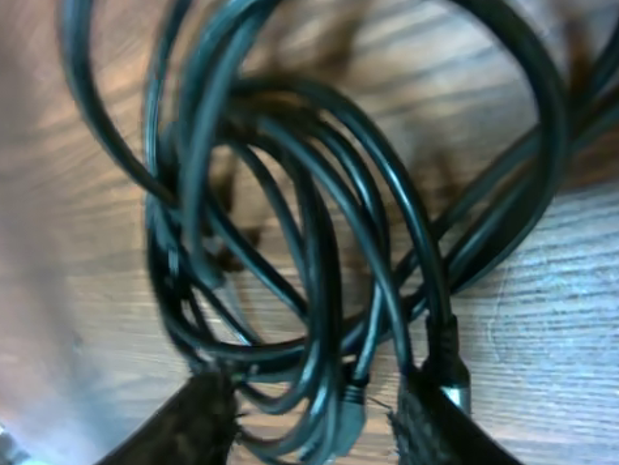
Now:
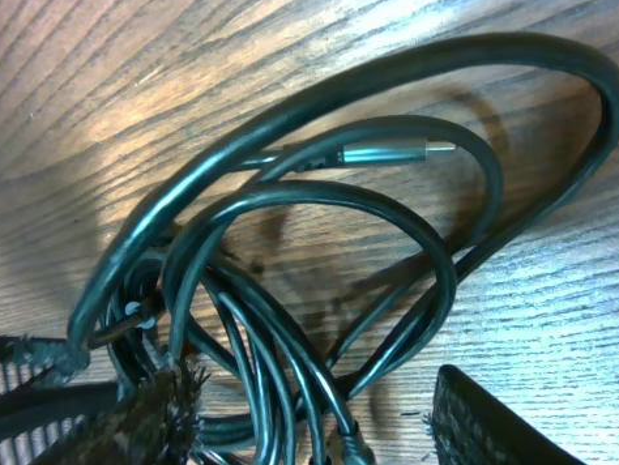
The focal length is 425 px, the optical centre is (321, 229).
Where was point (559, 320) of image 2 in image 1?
[514, 301]
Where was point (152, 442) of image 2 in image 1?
on the gripper
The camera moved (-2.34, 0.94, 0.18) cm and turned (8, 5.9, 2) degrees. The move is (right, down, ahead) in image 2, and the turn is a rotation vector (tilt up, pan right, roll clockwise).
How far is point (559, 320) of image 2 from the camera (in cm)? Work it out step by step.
Same point in image 1: (514, 301)
Lens distortion: small
With the camera's turn undone = (514, 301) rotated by (-8, -5.9, -2) degrees = (472, 354)
Disparity in x = 472 - 559 = -87 px
Pixels from centre = 472 - 321 = 151 px
Depth = (focal length * move right - pixels from centre * move ahead) / disparity = (425 * (-2.34) - 151 * 0.18) / (-87) = (-994.5 - 27.18) / (-87) = -1021.68 / (-87) = 11.7 cm
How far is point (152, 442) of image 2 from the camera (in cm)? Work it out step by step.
Same point in image 1: it moves with the camera, so can't triangulate
Estimated depth ~ 6.7 cm
